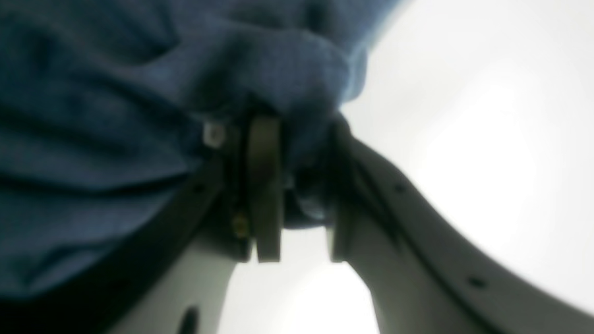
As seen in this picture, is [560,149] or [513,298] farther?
[560,149]

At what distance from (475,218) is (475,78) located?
0.109m

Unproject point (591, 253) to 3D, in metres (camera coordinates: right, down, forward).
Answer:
(0.244, 0.072, 0.297)

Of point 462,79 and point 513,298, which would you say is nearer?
point 513,298

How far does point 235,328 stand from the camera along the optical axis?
0.227 metres

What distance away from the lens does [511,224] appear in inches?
11.05

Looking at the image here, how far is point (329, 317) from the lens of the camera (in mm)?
241

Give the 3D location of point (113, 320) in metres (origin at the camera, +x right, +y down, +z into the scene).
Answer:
(-0.025, 0.021, 0.050)

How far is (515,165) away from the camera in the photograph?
28.5cm

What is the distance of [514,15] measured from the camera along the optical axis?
29.3 centimetres

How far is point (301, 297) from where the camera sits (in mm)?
238

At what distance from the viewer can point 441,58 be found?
27.4 cm

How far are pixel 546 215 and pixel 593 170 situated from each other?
0.064 meters

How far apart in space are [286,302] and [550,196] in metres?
0.228

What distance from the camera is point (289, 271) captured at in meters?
0.237

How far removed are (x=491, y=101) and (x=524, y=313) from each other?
0.893ft

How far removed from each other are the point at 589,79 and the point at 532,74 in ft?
0.201

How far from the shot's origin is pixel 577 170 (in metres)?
0.299

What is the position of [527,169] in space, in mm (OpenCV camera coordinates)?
(185, 2, 287)

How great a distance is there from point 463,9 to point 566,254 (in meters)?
0.215

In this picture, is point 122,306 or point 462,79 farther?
point 462,79
